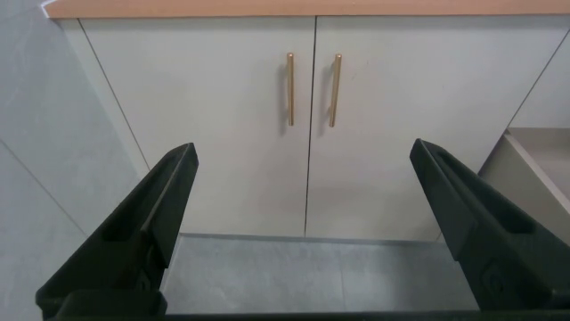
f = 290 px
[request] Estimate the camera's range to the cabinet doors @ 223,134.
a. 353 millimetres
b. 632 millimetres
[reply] b. 632 millimetres
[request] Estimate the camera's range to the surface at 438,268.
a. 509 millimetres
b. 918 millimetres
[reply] b. 918 millimetres
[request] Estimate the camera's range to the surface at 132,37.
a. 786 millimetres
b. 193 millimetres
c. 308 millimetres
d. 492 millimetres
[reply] d. 492 millimetres
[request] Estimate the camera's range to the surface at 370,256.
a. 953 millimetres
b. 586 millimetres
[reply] a. 953 millimetres
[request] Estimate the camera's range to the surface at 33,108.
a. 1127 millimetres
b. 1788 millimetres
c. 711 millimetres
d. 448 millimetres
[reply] d. 448 millimetres
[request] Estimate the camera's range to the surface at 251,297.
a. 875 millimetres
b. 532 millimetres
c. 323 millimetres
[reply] a. 875 millimetres
